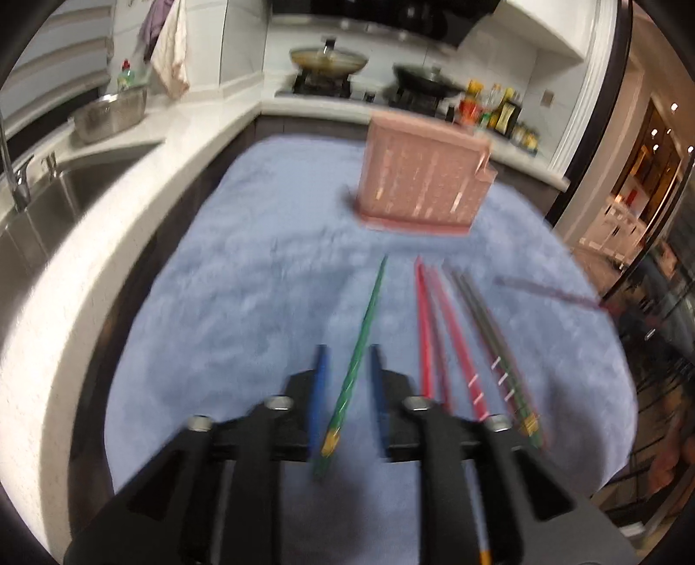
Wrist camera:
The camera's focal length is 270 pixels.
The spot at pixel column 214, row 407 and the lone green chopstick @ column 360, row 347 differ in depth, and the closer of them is the spot at pixel column 214, row 407.
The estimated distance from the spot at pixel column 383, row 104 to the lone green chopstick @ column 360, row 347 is 0.940 metres.
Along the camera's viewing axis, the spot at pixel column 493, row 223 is 0.427 metres out.
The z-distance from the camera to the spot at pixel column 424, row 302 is 0.279 metres.
